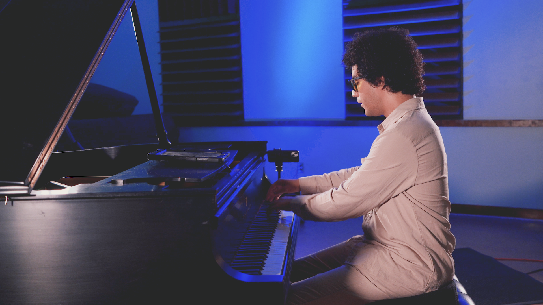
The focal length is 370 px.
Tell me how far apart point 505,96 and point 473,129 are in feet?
1.31

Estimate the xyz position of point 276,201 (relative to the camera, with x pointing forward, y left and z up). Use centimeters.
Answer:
(158, -2, -21)

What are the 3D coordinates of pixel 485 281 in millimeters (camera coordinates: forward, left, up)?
(2475, -1434, -868)

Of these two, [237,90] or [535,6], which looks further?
[237,90]

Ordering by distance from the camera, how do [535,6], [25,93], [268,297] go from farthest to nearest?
[535,6] → [25,93] → [268,297]

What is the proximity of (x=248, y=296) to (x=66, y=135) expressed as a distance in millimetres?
2345

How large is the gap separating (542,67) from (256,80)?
2783 millimetres

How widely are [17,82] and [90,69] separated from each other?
26 cm

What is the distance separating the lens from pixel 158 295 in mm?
1101

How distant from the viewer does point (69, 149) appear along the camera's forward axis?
8.67 ft

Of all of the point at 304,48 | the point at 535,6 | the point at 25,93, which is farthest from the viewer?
the point at 304,48

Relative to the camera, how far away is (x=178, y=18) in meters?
4.50

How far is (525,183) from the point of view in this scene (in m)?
3.47

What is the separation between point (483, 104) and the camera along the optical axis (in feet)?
11.6

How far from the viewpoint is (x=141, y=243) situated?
1.10 metres

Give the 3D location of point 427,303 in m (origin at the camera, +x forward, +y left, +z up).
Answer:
(1.25, -0.53, -0.51)

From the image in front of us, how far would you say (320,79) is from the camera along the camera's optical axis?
13.2ft

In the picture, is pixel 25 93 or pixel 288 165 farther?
pixel 288 165

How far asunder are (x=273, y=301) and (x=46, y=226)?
721 mm

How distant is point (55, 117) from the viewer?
1.22 m

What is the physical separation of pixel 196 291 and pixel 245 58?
3537 millimetres

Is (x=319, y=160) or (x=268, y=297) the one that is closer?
(x=268, y=297)

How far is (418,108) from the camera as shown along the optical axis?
1.39 metres
